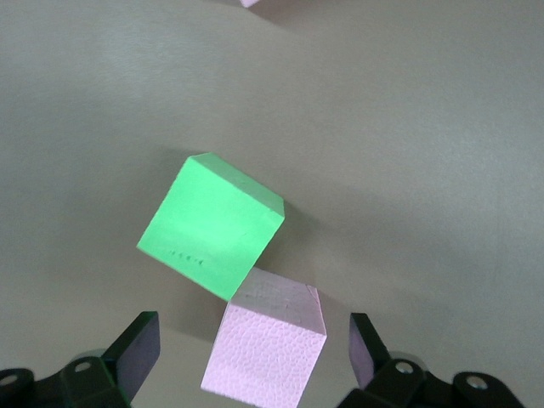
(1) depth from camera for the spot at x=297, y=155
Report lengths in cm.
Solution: Close to 23.0cm.
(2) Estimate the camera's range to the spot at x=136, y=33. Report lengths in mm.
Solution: Depth: 217mm.
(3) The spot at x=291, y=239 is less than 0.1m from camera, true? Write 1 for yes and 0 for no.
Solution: 0
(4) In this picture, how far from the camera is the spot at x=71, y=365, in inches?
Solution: Approximately 4.1in.
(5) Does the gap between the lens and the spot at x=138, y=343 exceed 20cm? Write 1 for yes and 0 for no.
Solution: 0
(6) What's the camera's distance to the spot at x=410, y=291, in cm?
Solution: 24.8cm.
